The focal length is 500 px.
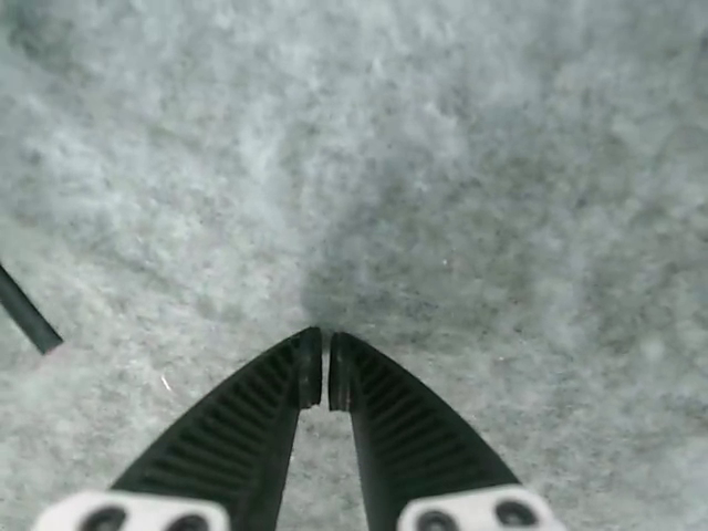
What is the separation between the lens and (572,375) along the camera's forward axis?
122mm

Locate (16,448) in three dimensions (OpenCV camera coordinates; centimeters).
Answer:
(-10.4, 5.4, 14.8)

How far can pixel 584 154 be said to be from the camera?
9.5 cm

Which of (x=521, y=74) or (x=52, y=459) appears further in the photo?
(x=52, y=459)

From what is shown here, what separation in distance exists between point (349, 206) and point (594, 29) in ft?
0.176

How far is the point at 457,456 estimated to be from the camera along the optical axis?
87mm

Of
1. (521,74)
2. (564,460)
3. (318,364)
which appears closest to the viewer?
(521,74)

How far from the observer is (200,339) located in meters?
0.123

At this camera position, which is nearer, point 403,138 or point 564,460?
point 403,138

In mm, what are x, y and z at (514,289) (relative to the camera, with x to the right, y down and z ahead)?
(33, 5, 111)

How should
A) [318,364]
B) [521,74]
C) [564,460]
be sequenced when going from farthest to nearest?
[564,460], [318,364], [521,74]

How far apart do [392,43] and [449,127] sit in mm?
18

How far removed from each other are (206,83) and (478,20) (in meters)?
0.050

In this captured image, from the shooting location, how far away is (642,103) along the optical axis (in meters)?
0.089

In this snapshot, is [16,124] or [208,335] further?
[208,335]

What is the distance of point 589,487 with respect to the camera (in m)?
0.143

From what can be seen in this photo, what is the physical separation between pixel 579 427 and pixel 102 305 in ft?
0.406

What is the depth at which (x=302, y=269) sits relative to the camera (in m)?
0.111

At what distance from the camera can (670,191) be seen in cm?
9.7

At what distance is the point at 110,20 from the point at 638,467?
16.3 centimetres

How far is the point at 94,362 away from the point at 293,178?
75 millimetres

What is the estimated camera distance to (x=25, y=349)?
128 mm

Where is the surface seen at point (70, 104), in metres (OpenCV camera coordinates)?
(-0.057, -0.031, 0.096)
